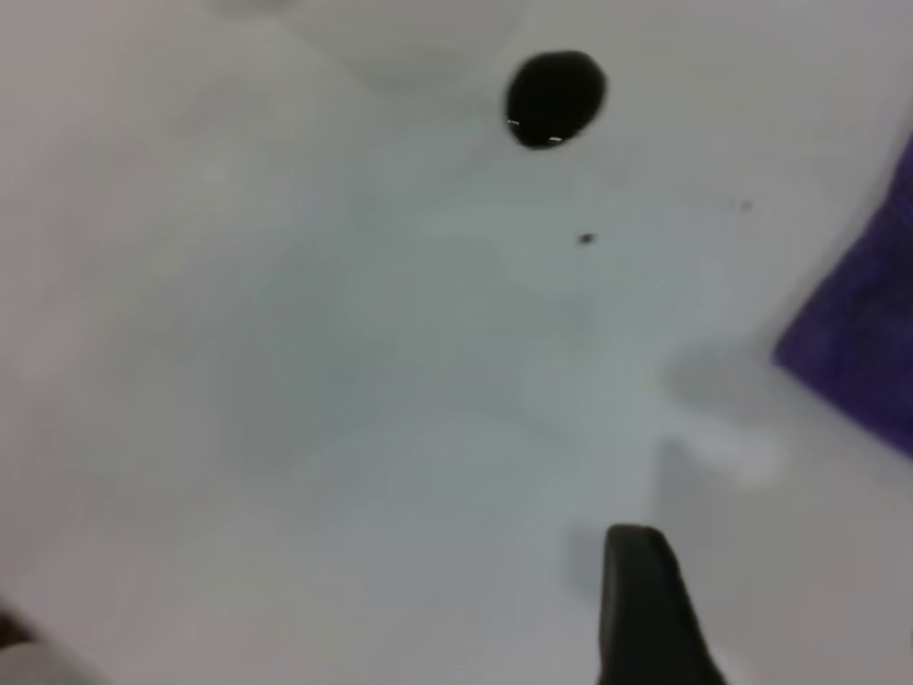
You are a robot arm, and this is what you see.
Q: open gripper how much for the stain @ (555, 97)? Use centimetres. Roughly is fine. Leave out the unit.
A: 4
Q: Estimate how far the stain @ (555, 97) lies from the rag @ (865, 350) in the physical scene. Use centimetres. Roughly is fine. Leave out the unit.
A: 14
